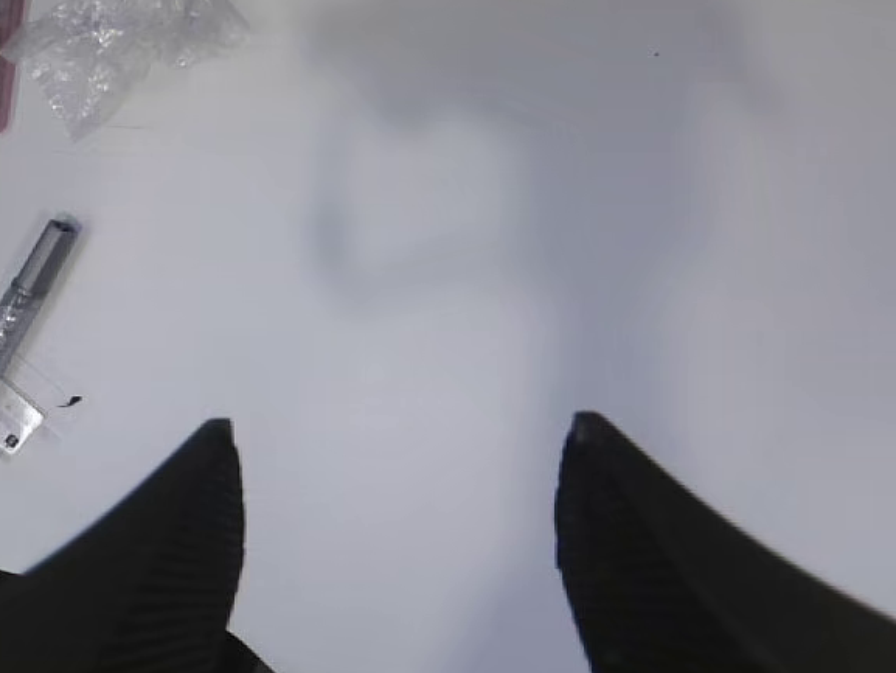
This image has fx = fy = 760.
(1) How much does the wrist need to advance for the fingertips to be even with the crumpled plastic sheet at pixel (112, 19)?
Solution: Still 23.4 centimetres.
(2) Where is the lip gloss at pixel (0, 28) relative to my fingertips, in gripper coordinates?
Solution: Go 15.7 centimetres to the left, 3.5 centimetres up and 23.5 centimetres forward.
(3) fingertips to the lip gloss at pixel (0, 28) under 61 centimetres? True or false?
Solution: true
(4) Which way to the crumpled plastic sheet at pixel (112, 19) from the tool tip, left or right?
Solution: Easy: left.
